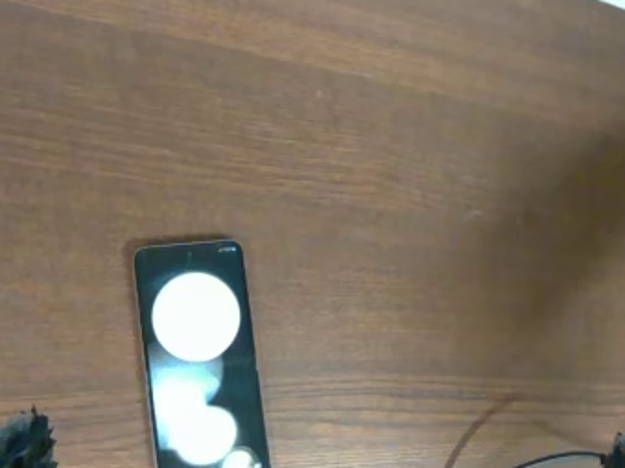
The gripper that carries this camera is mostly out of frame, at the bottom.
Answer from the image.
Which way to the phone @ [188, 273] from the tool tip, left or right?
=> left
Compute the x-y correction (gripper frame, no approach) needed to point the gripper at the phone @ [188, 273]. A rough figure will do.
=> 0.10 m to the left / 0.12 m down
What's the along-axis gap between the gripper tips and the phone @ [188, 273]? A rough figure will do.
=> ~0.27 m
